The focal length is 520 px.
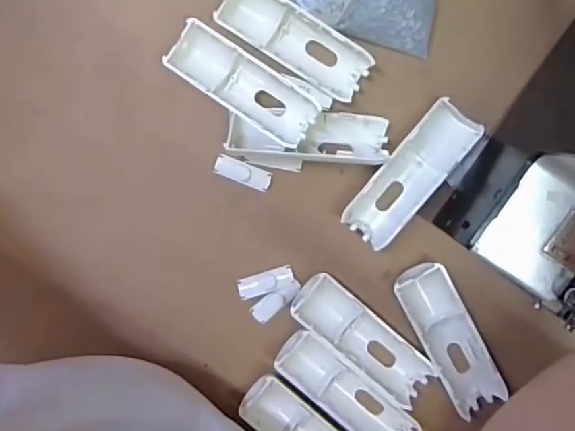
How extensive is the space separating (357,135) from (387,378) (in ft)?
0.507

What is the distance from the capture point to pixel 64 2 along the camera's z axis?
1.093 feet

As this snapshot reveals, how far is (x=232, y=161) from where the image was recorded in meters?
0.324

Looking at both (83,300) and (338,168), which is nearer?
(338,168)

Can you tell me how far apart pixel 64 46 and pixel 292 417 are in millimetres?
285

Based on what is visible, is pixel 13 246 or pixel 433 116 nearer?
pixel 433 116

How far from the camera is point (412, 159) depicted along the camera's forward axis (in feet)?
1.036

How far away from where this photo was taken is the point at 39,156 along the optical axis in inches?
14.00

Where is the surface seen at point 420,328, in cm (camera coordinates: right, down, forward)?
(8.1, 6.8, 31.7)

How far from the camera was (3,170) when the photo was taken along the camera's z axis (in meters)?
0.353

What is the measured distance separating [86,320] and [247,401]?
12.3 cm

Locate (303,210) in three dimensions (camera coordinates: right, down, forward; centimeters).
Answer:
(1.1, -0.3, 32.8)

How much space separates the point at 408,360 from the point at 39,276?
9.90 inches

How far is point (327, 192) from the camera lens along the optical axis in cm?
32.5

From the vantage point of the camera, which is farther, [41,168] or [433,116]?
[41,168]

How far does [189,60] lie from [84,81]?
0.087 metres

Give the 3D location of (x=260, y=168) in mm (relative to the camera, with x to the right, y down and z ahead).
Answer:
(-17, -30, 324)

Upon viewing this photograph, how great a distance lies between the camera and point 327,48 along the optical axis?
313 mm

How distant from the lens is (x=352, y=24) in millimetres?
296

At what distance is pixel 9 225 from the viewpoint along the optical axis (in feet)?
1.168

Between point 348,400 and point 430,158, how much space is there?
0.528ft
